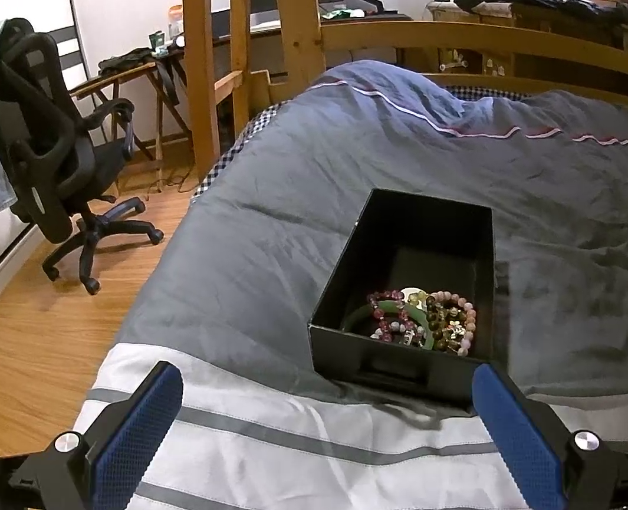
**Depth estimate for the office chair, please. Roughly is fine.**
976 millimetres

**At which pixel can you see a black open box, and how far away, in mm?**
(474,234), 324 millimetres

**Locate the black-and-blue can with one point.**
I can't answer that: there isn't a black-and-blue can in the photo.

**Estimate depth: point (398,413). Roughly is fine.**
223 millimetres

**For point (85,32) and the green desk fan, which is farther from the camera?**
This photo doesn't show any green desk fan.

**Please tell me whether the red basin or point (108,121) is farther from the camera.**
I don't see the red basin anywhere in the frame.

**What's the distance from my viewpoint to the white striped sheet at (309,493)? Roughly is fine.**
171 millimetres

